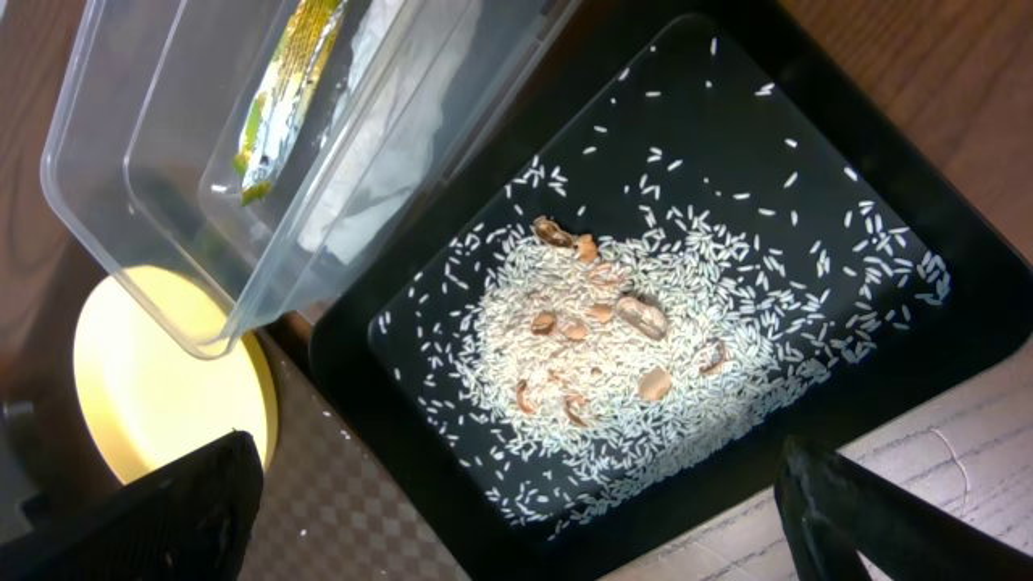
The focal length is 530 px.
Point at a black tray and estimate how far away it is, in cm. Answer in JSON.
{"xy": [962, 338], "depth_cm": 20.2}
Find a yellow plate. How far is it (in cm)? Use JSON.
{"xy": [167, 401], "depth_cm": 37.9}
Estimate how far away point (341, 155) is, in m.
0.20
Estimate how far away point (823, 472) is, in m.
0.08
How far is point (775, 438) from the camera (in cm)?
23.8
